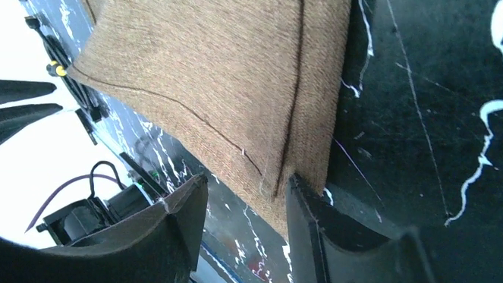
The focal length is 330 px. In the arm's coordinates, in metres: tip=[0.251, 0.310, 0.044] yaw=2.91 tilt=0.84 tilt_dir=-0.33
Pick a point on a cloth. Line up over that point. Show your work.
Cloth: pixel (215, 46)
Where the gripper would land: (270, 163)
Gap right in the image ≈ -0.040 m
Gap up in the image ≈ 0.043 m
Image right, in the arm's axes = (cos(yaw), sin(yaw)) = (cos(2.91), sin(2.91)) = (-0.973, 0.230)
Image up, in the arm's axes = (-sin(yaw), cos(yaw)) = (-0.230, -0.973)
Move = gap right · image right + gap up · image up = -0.040 · (-0.973, 0.230) + 0.043 · (-0.230, -0.973) = (0.029, -0.051) m
Target = tip + move = (0.251, 0.310) + (0.029, -0.051) = (0.280, 0.259) m
Length of the move = √(0.029² + (-0.051)²) = 0.059 m
Lined up before the move (within 0.02 m)? 0.059 ≥ 0.02, so no
